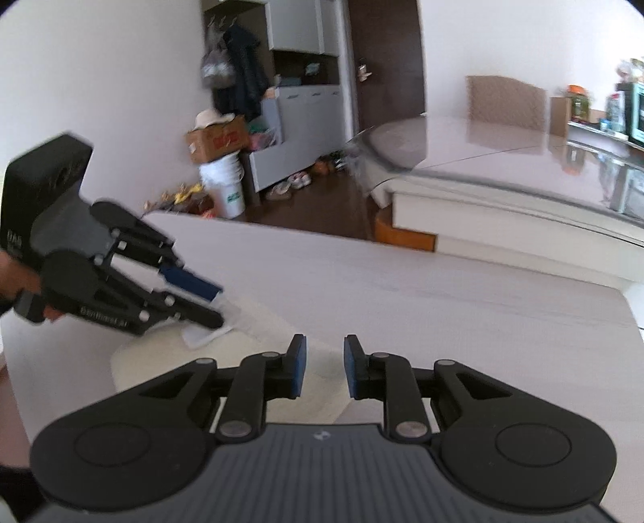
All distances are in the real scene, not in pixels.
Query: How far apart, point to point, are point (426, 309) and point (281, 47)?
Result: Somewhere around 2.661 m.
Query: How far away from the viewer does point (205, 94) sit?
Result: About 1.943 m from the camera.
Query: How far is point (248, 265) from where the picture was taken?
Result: Looks like 0.332 m.
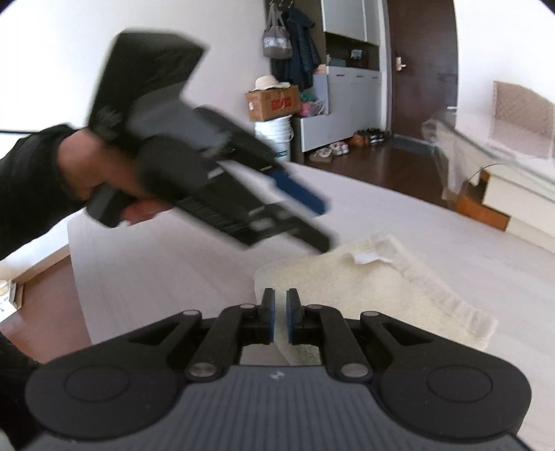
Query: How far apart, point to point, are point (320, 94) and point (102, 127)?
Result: Somewhere around 2.488 m.
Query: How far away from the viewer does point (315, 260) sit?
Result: About 0.223 m from the camera.
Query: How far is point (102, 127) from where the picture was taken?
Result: Looks like 0.126 m.
